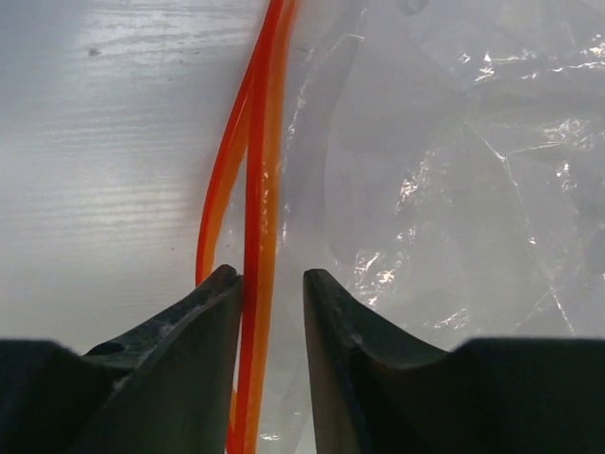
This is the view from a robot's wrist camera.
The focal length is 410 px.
Q: 5 inches: is the spot at pixel [199, 249] farther than that from the camera? (Y/N)
A: Y
Q: between the spot at pixel [45, 155] and the spot at pixel [589, 126] which is further from camera
A: The spot at pixel [589, 126] is more distant.
Q: The spot at pixel [365, 118]: more than 17 inches from the lens or not? (Y/N)
A: N
Q: Please compute the straight-line distance between the spot at pixel [175, 56] and the spot at pixel [45, 155]. Report lengths in inches.
A: Somewhere around 3.0 inches.
Q: Find the distance between the spot at pixel [204, 102] and the camera. Report lengths in inches.
A: It's 7.3 inches away.
Q: camera to the spot at pixel [175, 56] distance pls
Report lengths in inches.
A: It's roughly 6.9 inches from the lens.
Q: How far back from the lens is the spot at pixel [162, 78]? Report lengths in inches.
A: About 7.0 inches from the camera.
